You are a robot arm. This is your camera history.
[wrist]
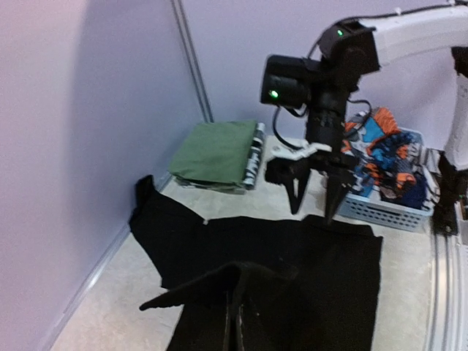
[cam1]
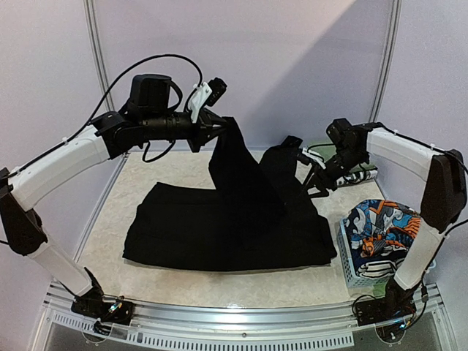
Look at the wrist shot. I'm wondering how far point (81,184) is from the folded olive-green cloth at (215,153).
34.9 cm
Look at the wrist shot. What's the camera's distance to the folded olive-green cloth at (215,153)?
66.1 cm
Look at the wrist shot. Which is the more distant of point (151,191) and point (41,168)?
Point (151,191)
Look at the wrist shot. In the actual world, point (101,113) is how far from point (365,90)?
68.1 cm
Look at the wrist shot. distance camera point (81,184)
49.1 cm
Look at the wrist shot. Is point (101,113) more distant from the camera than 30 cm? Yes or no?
Yes
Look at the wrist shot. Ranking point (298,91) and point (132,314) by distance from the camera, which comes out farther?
Point (132,314)
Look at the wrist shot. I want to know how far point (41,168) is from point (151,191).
33.2 cm
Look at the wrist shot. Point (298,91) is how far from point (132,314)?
51.4 cm
